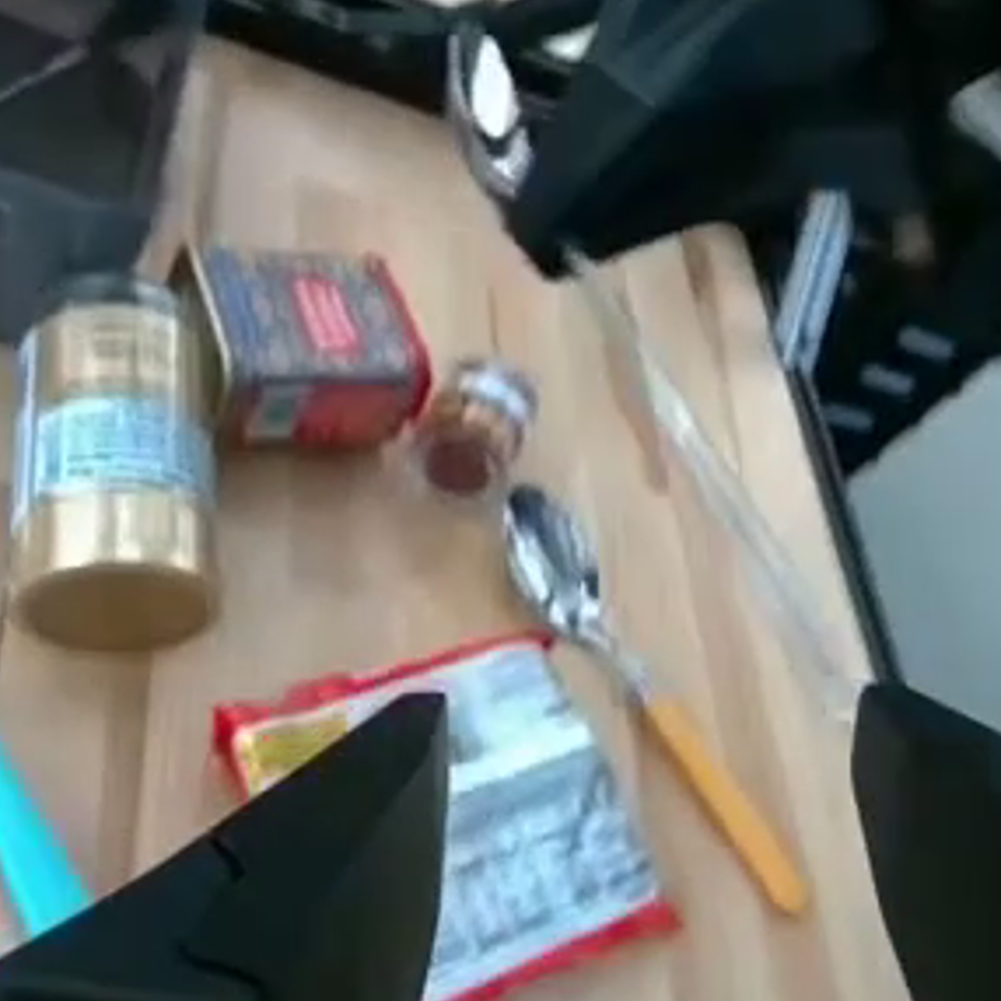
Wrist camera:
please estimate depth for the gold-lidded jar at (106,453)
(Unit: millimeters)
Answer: 324
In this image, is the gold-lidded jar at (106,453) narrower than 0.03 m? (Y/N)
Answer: N
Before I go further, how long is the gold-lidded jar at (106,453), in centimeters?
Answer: 11.5
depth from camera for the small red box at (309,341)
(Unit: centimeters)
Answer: 40.2
